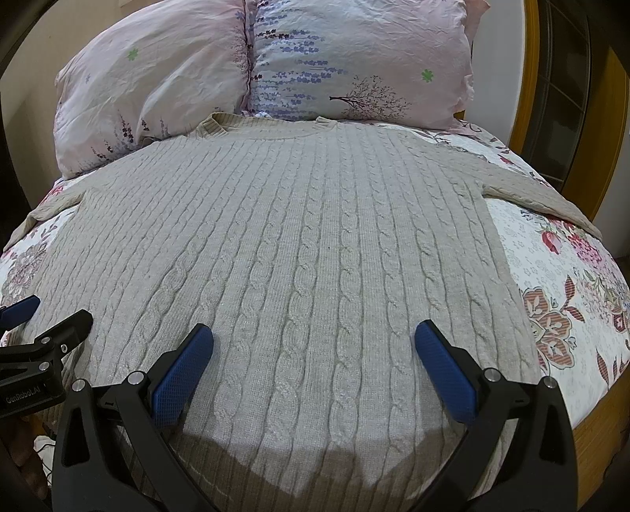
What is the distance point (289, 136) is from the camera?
0.276 metres

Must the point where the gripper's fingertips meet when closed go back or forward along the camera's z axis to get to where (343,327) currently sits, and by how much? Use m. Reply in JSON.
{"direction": "back", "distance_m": 0.029}

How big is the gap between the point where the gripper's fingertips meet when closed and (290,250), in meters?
0.043

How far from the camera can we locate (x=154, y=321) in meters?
0.096

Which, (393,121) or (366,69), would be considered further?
(393,121)

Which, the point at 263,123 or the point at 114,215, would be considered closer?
the point at 114,215

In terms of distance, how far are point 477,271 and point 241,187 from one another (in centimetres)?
17.5

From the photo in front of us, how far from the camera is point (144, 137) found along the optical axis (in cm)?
32.3

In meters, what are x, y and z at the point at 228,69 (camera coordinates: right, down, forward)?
(-0.139, -0.308, 0.289)

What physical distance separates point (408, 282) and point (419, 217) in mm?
57

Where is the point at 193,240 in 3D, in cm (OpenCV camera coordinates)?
(-7.3, -1.1, 13.5)

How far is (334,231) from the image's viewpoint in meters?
0.141

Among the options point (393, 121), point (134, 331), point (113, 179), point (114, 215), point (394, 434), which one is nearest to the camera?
point (394, 434)

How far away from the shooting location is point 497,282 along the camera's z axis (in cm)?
11.3

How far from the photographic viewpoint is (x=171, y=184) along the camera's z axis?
19.2cm

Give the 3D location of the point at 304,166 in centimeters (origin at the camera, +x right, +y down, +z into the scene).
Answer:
(-0.8, -8.0, 20.2)

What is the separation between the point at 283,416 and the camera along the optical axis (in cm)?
7.5

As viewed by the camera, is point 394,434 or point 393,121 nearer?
point 394,434

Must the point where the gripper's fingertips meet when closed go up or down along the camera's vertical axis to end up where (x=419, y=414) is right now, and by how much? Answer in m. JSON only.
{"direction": "down", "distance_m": 0.024}

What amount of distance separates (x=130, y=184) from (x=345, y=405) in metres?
0.278

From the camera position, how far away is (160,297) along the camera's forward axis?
0.105 meters

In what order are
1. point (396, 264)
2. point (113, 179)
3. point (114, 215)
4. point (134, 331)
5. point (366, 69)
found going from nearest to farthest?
point (134, 331) < point (396, 264) < point (114, 215) < point (113, 179) < point (366, 69)

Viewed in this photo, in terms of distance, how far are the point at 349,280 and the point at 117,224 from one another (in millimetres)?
186

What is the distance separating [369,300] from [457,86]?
45.9 cm

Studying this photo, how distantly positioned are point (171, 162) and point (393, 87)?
35.5 cm

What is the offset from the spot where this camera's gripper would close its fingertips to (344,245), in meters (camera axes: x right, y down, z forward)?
(0.016, -0.044, 0.004)

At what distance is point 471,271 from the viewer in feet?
0.387
